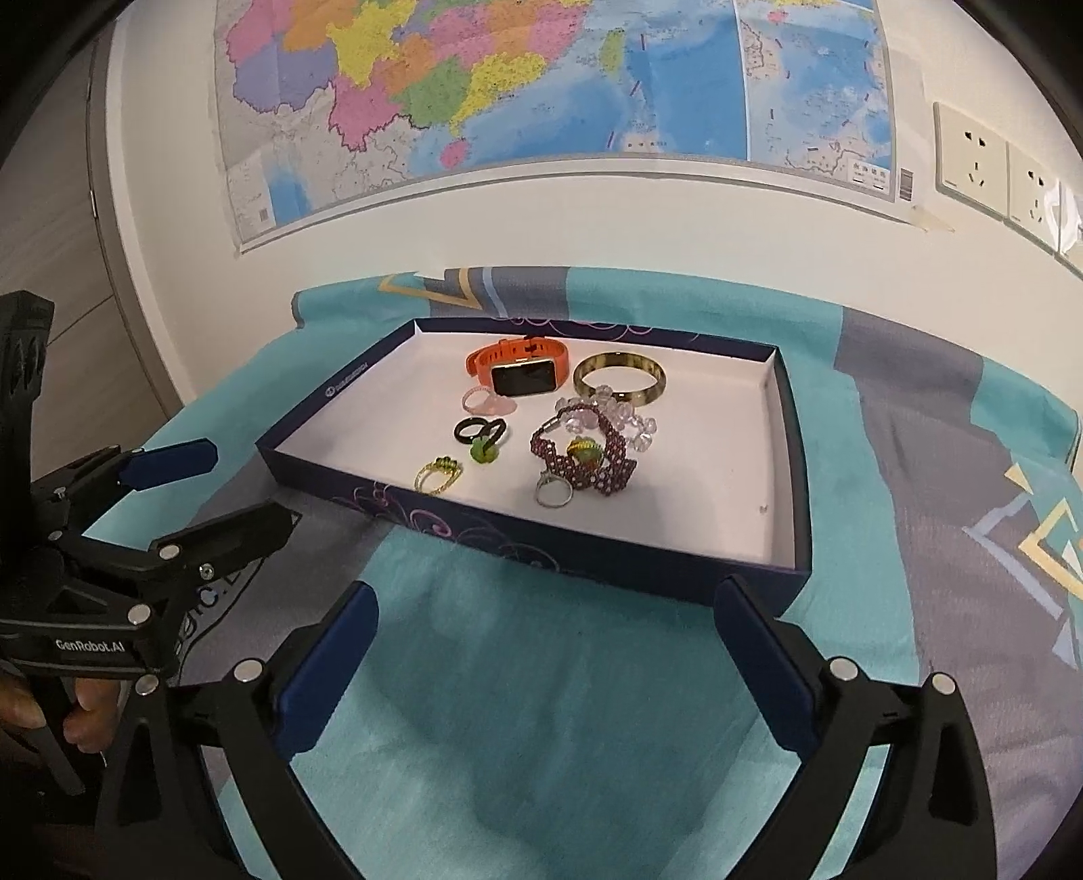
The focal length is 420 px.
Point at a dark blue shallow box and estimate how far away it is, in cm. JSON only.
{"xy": [610, 560], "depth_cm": 15.0}
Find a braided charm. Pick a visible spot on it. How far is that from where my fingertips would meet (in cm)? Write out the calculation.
Where the fingertips would meet: pixel (547, 582), depth ~ 12.9 cm
Braided charm: pixel (610, 474), depth ~ 19.8 cm
Ahead = object depth - fingertip depth = 19.8 - 12.9 = 6.9 cm
Right of the fingertips ~ 3.1 cm
Down from the fingertips ~ -3.4 cm
Distance = sqrt(ahead**2 + right**2 + down**2) = sqrt(6.9**2 + 3.1**2 + (-3.4)**2) = 8.3 cm
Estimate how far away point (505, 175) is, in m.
0.326
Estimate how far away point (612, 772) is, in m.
0.107
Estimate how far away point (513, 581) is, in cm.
17.0
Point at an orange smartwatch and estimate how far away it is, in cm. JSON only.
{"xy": [532, 365], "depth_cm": 26.0}
